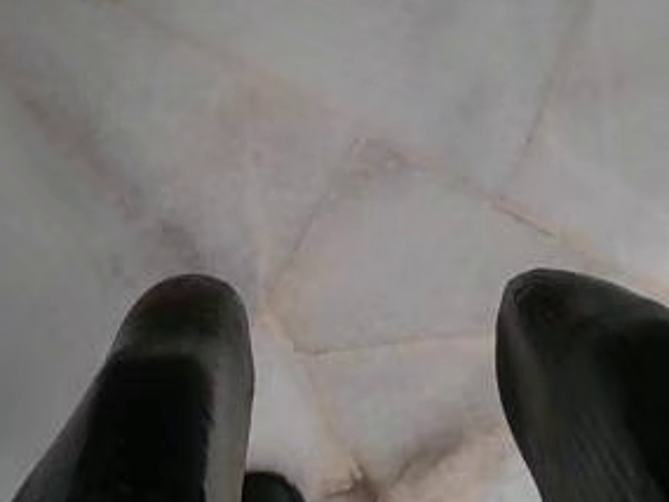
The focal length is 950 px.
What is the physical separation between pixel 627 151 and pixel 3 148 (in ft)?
1.500

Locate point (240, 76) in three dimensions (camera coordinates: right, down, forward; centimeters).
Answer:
(-7.0, -13.0, 69.9)

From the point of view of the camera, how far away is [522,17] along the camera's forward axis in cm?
70.4

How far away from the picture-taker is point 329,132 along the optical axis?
2.270 ft

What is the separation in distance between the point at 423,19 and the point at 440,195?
0.439 ft

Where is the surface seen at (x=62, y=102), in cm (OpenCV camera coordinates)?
(-20.5, -11.2, 69.8)

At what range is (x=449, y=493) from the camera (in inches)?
25.61

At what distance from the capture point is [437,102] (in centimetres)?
69.5

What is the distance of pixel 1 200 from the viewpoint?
2.253 feet

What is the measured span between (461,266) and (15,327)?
32.4 centimetres

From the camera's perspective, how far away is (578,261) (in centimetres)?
67.8

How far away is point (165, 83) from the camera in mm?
699

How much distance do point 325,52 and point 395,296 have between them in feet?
0.618

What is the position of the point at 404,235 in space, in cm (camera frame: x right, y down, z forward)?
(4.9, -1.0, 68.0)

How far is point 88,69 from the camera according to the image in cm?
70.1

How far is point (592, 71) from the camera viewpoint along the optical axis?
2.291ft

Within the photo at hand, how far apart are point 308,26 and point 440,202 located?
16.4 cm

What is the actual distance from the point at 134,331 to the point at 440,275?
0.585 metres
